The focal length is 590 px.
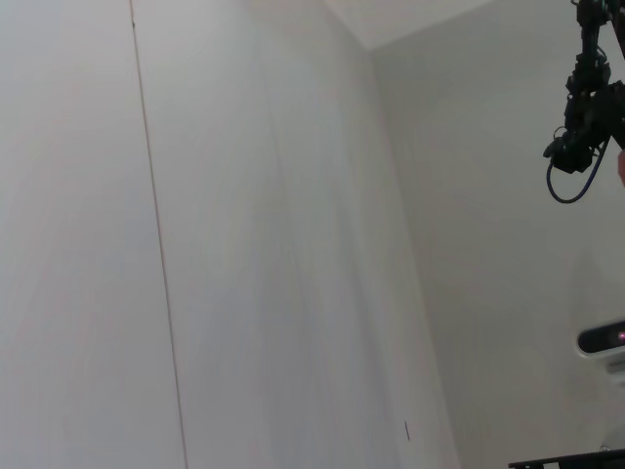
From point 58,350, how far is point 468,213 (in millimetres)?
1185

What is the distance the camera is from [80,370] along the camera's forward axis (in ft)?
1.79

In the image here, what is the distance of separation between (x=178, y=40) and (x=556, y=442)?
3.831ft

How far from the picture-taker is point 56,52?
0.63 meters

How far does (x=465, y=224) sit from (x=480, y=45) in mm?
483

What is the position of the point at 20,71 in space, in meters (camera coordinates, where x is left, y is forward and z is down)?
(0.276, 0.581, -0.160)

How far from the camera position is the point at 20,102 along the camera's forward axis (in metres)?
0.57

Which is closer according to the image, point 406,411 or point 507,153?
point 406,411

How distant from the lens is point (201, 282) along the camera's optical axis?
0.73m

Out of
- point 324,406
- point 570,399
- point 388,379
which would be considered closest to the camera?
point 324,406

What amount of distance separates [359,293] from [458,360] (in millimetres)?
447

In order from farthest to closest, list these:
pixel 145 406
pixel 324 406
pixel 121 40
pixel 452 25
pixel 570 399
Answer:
pixel 452 25 > pixel 570 399 > pixel 324 406 > pixel 121 40 > pixel 145 406

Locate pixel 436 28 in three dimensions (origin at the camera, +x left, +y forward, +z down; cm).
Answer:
(-35.6, 164.5, -57.2)

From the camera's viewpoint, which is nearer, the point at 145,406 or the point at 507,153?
the point at 145,406

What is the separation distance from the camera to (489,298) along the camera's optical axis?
1.46m

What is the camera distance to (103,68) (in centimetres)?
68.8

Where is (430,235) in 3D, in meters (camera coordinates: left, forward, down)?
(-0.321, 1.544, -0.002)

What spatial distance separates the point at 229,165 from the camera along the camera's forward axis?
0.87 m

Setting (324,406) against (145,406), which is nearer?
(145,406)

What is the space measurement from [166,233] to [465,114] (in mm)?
1092

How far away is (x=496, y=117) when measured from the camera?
1539 millimetres

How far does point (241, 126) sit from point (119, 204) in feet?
1.10

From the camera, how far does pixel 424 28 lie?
5.440 ft
